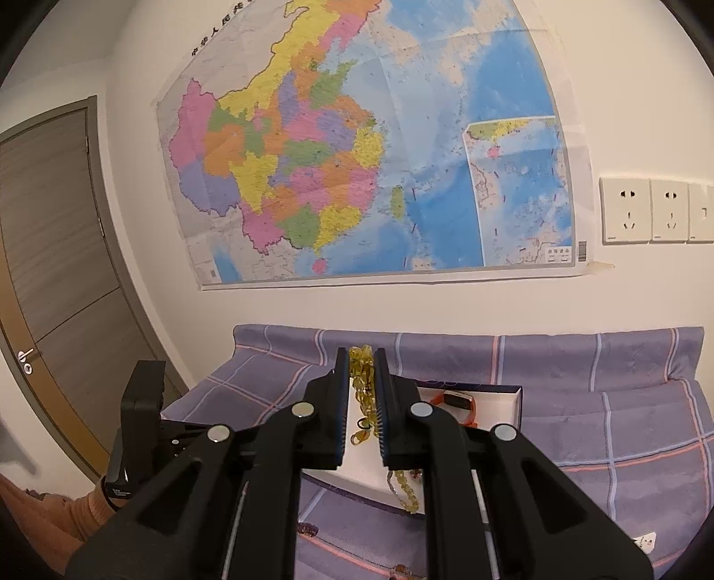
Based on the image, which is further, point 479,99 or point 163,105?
point 163,105

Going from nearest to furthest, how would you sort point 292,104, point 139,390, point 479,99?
1. point 139,390
2. point 479,99
3. point 292,104

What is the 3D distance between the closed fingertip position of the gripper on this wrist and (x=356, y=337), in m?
0.381

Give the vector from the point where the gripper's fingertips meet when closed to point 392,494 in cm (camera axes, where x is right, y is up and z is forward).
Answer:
(3.7, -19.7, 11.4)

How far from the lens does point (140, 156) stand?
69.4cm

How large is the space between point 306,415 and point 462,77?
1.244ft

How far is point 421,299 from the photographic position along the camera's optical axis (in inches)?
16.84

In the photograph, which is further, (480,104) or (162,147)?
(162,147)

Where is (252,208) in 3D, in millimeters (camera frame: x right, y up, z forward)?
(-218, 161, 512)

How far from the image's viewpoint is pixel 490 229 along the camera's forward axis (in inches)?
12.87

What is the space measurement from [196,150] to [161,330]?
1164 millimetres

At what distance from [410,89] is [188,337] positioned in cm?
124.9

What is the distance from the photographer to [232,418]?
0.413 metres

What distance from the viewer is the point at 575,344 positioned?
0.306 metres

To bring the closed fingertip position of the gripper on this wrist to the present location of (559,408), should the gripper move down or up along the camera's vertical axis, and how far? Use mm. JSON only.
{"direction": "down", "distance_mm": 120}

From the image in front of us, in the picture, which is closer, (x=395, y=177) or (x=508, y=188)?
(x=508, y=188)

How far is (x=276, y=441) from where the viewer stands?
2.38 inches

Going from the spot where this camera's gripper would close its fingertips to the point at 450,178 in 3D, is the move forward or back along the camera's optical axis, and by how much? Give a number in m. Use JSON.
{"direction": "forward", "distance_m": 0.194}

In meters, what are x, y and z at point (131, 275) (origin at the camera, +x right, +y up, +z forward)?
(-1.229, 0.066, 1.103)

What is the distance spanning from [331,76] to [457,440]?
1.468ft

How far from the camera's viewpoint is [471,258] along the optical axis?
0.357 metres

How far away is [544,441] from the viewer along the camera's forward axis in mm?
231

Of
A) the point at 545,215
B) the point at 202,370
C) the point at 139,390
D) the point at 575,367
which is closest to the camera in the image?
the point at 139,390

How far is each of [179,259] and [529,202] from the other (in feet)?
3.180

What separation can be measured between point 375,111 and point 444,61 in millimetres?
123

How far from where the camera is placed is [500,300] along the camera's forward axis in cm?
36.4

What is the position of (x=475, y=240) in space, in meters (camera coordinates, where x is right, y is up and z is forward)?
(0.157, 0.064, 0.344)
